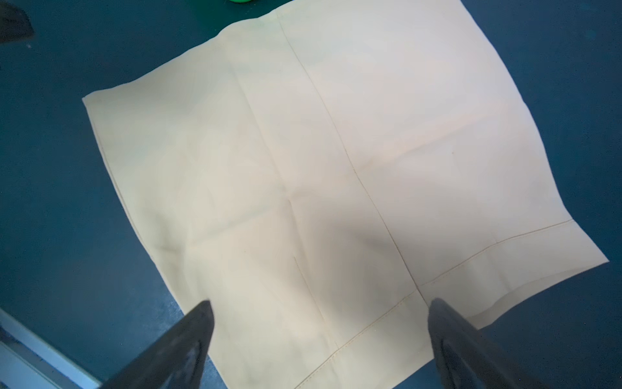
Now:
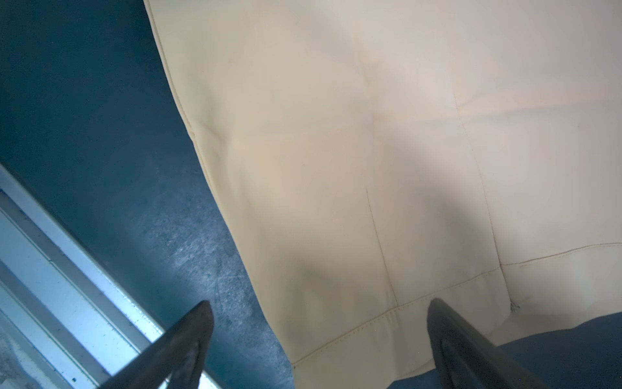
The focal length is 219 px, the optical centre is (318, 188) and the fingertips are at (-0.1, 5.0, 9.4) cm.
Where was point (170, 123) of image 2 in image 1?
[136, 252]
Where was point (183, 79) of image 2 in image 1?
[140, 214]
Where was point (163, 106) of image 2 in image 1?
[128, 240]
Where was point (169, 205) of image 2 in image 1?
[147, 315]
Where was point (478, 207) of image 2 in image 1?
[386, 243]
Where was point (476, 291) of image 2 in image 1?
[400, 316]
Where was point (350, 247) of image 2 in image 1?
[291, 310]
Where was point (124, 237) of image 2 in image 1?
[117, 354]
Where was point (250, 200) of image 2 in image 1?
[207, 294]
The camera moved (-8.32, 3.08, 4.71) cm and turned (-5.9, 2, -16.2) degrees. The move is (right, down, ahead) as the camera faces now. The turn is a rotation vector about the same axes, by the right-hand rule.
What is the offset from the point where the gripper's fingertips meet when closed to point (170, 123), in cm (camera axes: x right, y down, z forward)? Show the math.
In image 1: (136, 252)
Lens distortion: small, but non-square pixels can throw off triangulation
Estimated depth ≈ 17.2 cm
Right of the camera ≈ -11.7 cm
Down from the camera ≈ -4.8 cm
Offset = (right, down, depth) - fingertips = (-11.7, -4.8, 17.2) - (-0.1, 5.0, 9.4) = (-11.6, -9.8, 7.8) cm
If I closed now, would that point be between the fingertips? no
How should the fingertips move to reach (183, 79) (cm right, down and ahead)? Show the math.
In image 1: (140, 214)
Lens distortion: small, but non-square pixels can throw off triangulation
Estimated depth ≈ 17.6 cm
Right of the camera ≈ -10.9 cm
Down from the camera ≈ -8.2 cm
Offset = (right, down, depth) - fingertips = (-10.9, -8.2, 17.6) - (-0.1, 5.0, 9.4) = (-10.8, -13.2, 8.2) cm
If I closed now, would that point be between the fingertips? no
